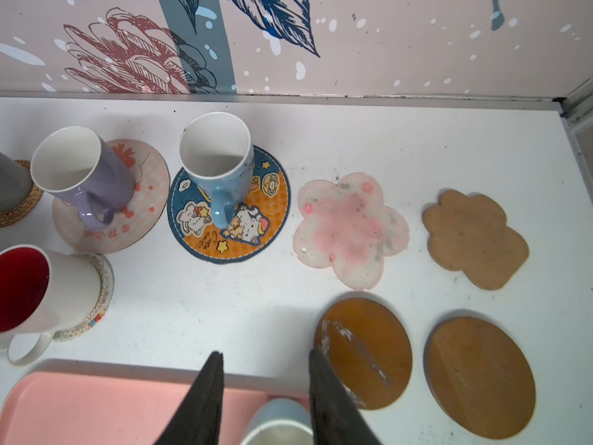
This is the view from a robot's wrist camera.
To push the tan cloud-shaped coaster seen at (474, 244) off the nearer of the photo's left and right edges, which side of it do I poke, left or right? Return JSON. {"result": "left"}
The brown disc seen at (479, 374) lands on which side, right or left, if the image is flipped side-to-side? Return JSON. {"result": "left"}
